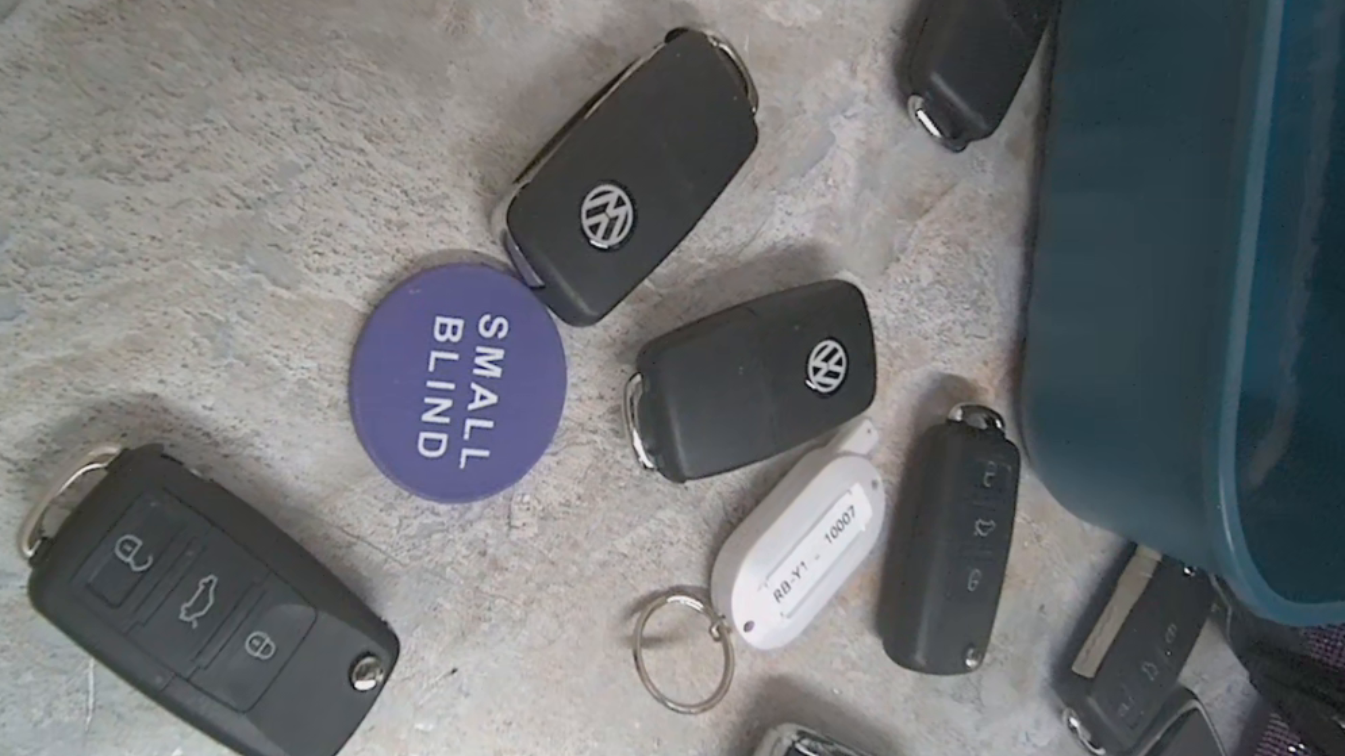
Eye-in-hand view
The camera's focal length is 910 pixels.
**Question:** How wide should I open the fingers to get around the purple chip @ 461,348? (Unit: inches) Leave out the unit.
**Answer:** 1.8

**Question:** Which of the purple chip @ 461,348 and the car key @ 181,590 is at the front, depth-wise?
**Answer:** car key

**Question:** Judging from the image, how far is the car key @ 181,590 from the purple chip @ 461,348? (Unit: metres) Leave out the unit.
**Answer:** 0.065

